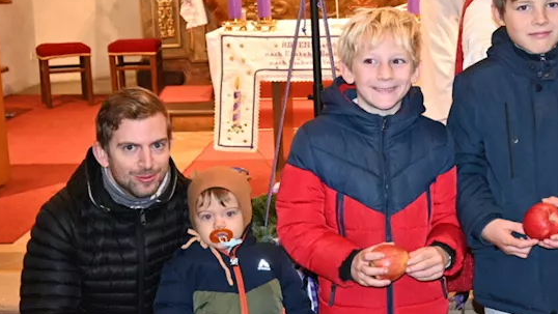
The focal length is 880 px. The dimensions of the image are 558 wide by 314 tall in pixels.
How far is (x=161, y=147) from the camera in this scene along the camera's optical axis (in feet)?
8.23

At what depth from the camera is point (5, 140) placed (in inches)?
251

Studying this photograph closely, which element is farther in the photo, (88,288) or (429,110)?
(429,110)

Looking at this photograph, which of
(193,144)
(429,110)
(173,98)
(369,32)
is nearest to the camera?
(369,32)

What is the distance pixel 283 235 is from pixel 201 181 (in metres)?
0.27

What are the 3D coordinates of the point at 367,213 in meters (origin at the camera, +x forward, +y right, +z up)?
(2.37, 0.24, -0.15)

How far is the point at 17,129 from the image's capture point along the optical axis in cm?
840

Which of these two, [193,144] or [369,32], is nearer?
[369,32]

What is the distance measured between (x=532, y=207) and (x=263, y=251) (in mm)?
758

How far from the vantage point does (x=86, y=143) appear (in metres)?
7.68

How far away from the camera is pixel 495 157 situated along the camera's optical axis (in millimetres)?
2368

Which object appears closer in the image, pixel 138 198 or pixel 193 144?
pixel 138 198

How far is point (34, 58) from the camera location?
11.3 metres

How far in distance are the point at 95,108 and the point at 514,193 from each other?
7.37 metres

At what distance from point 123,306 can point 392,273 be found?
2.91 feet

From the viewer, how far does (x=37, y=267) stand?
2578mm

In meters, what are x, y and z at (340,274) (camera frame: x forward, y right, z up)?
(2.26, 0.16, -0.30)

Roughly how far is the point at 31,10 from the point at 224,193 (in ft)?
31.7

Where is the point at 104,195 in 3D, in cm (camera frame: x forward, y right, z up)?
(256, -48, -11)

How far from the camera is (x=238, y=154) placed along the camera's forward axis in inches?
264

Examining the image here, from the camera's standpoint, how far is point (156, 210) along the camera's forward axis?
2.61 meters

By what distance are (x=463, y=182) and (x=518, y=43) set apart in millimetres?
409

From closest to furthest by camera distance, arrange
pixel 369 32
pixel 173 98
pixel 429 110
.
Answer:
pixel 369 32, pixel 429 110, pixel 173 98
